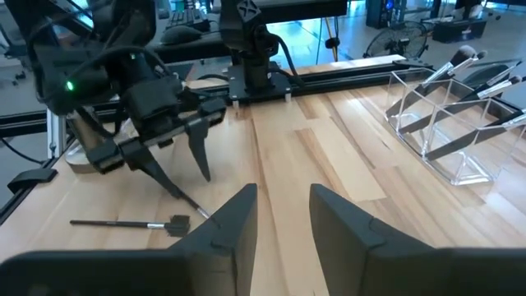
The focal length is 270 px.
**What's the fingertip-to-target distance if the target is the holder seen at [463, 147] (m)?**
0.311 metres.

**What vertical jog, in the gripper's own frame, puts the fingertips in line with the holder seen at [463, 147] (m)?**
0.053 metres down.

